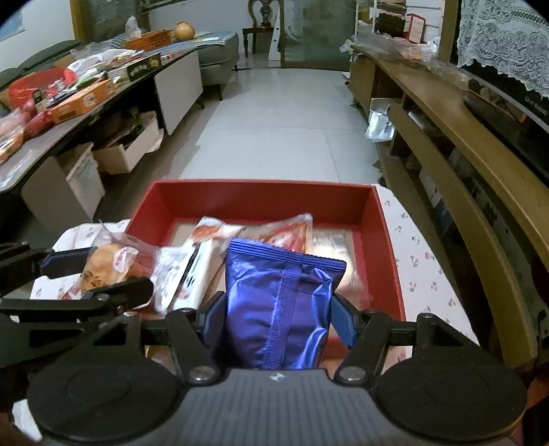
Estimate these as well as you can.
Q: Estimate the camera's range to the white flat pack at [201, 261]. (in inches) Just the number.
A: 10.9
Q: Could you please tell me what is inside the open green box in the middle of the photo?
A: The open box in the middle is red rather than green, and it holds several packaged items.
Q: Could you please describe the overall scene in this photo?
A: A black gripper is in the foreground, with a shiny packet in front of an open box that holds several other packaged items. The box rests on a white cloth with a dark pattern. Behind it is a room with a pale floor and cluttered surfaces along both sides.
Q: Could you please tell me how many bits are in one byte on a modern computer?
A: Eight bits
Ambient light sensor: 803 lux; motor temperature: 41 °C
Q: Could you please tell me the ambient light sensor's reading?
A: 803 lux
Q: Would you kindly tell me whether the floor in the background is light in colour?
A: Yes, it is light.
